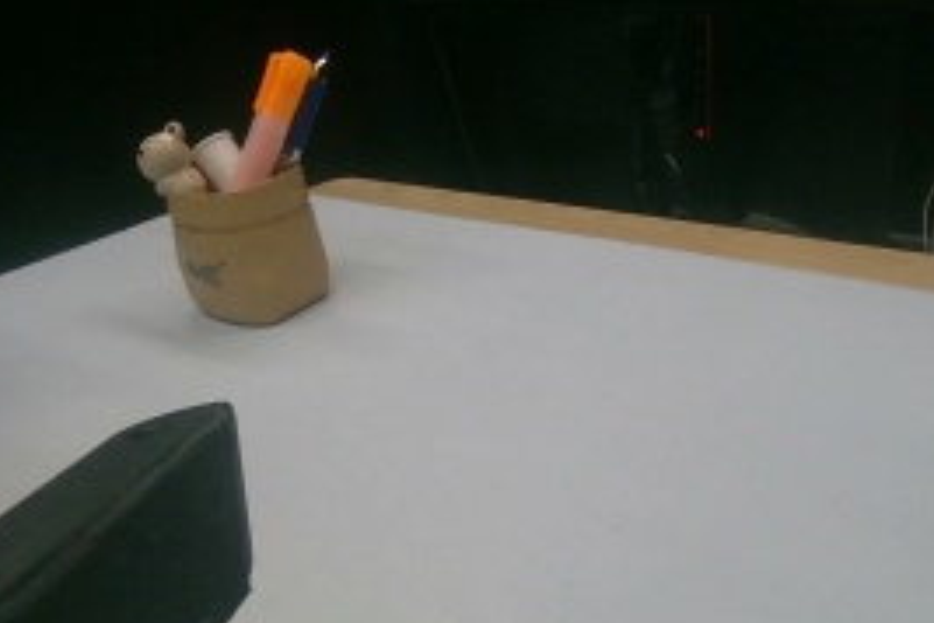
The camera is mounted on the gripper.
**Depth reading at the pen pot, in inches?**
Looks like 15.9 inches.

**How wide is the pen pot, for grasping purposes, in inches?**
It's about 3.1 inches across.

